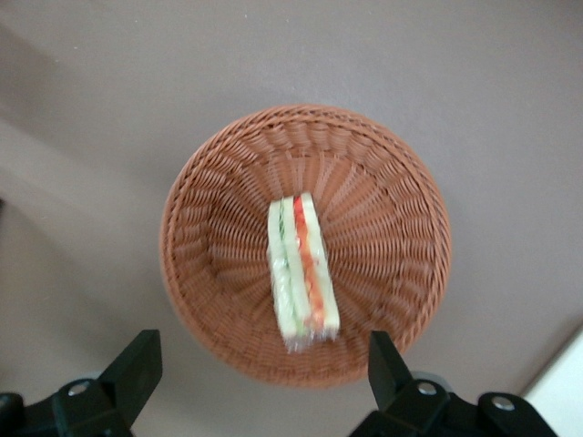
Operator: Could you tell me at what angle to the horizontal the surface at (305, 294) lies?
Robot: ~48 deg.
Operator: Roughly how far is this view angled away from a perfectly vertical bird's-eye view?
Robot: ~10 deg.
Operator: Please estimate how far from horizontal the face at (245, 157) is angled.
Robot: ~58 deg.
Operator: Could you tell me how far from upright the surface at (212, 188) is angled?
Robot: ~29 deg.
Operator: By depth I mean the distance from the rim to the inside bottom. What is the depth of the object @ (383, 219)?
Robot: ~4.4 centimeters.
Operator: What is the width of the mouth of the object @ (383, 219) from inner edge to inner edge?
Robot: ~27.3 centimeters.
